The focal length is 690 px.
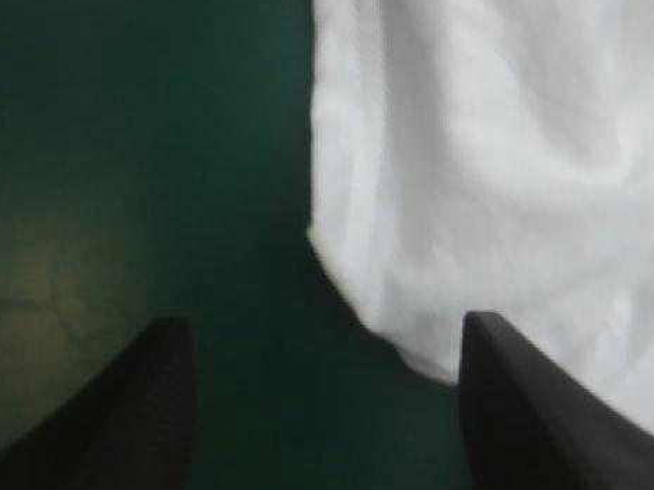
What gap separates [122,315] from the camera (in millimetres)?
188

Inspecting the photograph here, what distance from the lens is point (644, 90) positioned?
176 millimetres

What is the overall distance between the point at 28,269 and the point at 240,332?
5.9 centimetres

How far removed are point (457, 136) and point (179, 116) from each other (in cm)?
7.5

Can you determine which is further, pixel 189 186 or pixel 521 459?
pixel 189 186

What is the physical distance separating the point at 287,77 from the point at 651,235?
102 mm

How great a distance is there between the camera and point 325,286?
0.19m

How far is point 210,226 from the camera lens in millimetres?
187

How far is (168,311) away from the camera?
18.8 centimetres

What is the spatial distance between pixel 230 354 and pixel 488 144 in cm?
8.7

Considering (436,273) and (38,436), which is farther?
(436,273)

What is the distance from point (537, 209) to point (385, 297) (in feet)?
0.14

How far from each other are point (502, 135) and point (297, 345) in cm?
7.6

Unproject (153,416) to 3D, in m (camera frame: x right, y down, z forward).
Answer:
(-0.024, 0.023, 0.098)

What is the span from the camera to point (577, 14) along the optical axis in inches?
6.39

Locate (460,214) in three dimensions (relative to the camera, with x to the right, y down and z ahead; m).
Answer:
(0.033, -0.008, 0.172)

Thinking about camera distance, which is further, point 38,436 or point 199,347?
point 199,347

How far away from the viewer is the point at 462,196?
0.563 ft

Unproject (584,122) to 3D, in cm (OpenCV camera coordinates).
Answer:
(6.3, -3.0, 16.8)

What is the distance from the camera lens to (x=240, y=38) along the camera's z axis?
18.6 cm

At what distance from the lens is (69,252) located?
0.615 ft
